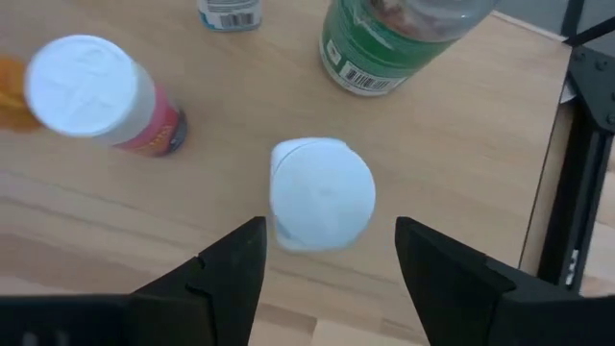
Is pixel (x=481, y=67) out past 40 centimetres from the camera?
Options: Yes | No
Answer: No
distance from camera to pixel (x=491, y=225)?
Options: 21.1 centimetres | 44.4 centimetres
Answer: 21.1 centimetres
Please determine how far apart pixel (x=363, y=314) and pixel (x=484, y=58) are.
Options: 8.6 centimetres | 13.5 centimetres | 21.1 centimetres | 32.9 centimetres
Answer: 21.1 centimetres
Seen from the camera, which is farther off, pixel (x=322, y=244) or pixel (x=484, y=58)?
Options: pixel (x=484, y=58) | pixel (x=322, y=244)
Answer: pixel (x=484, y=58)
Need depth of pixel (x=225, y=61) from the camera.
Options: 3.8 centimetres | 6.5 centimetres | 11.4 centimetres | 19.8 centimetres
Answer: 19.8 centimetres
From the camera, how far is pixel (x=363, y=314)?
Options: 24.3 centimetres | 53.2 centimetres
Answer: 24.3 centimetres
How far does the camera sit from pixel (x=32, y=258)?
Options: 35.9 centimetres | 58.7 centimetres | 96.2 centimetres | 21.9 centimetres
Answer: 21.9 centimetres
